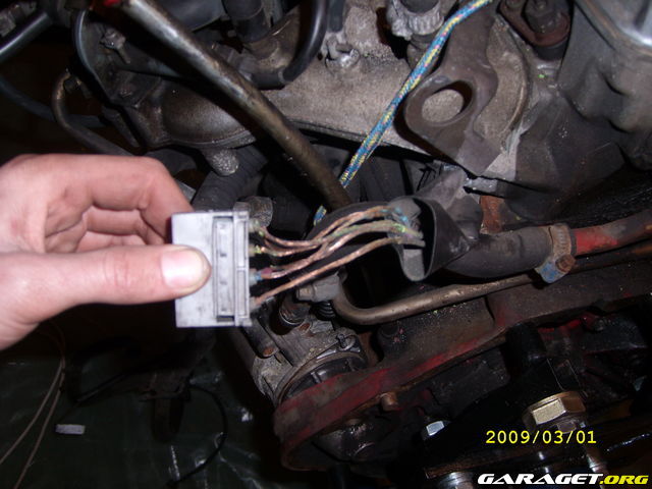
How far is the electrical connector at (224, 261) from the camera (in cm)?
26.7
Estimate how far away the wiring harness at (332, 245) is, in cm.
28.5
